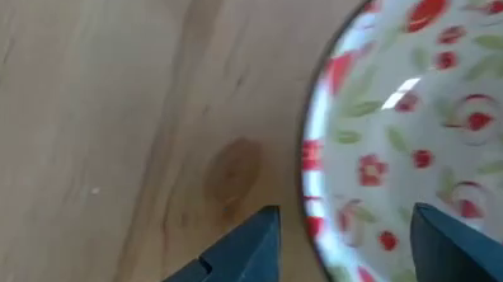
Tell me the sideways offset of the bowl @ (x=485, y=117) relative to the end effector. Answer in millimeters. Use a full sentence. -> The off-center distance of the bowl @ (x=485, y=117) from the gripper centerline is 56 mm to the right.
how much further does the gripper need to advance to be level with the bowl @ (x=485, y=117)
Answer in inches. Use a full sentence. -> The approach depth from the fingertips to the bowl @ (x=485, y=117) is about 2.2 in.
